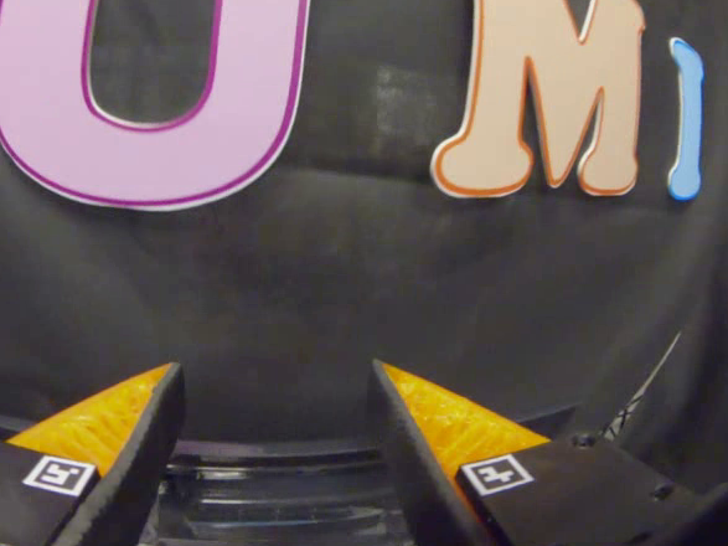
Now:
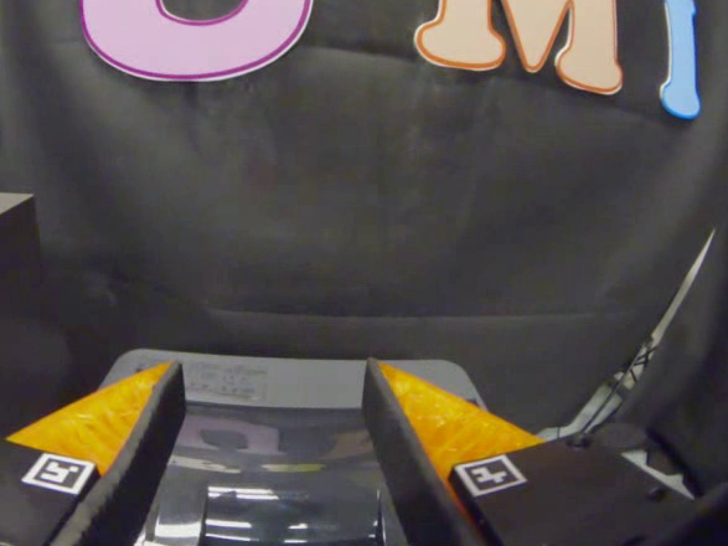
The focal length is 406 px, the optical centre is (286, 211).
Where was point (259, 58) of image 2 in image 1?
[221, 180]
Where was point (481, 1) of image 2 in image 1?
[514, 103]
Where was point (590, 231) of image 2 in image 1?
[586, 338]
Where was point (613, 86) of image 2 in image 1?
[627, 184]
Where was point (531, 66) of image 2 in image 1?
[555, 179]
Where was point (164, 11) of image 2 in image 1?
[94, 107]
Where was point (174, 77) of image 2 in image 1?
[111, 202]
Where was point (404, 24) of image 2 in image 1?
[414, 134]
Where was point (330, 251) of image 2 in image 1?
[305, 396]
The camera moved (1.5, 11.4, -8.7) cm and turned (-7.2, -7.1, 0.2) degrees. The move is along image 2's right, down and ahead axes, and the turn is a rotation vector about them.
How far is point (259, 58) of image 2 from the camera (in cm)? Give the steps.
In image 1: (221, 180)
Lens distortion: too large to triangulate
Depth: about 38.7 cm
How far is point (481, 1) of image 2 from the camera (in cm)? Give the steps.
In image 1: (514, 103)
Lens distortion: too large to triangulate
Depth: about 33.3 cm
